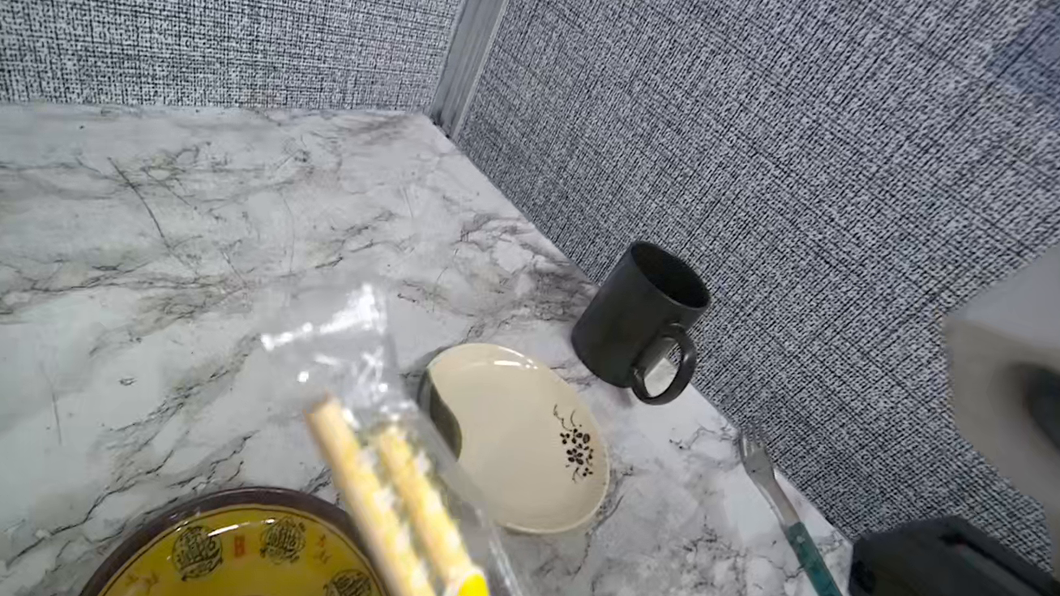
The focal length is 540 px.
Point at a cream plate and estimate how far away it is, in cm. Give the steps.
Pixel: (514, 422)
Edge pixels: (467, 343), (578, 525)
Span in pixels = √((578 - 467)² + (525 - 343)²) = 213 px
Real span ≈ 14.4 cm
Distance = focal length × real span / span in pixels = 540 × 14.4 / 213 = 36.5 cm
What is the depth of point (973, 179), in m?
0.423
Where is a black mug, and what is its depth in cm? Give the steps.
Pixel: (649, 303)
Edge pixels: (611, 384), (689, 267)
Span in pixels = √((689 - 611)² + (384 - 267)²) = 141 px
Real span ≈ 11.7 cm
Distance = focal length × real span / span in pixels = 540 × 11.7 / 141 = 44.8 cm
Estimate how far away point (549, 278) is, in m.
0.549
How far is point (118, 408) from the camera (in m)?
0.292
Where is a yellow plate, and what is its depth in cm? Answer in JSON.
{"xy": [244, 563], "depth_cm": 26.4}
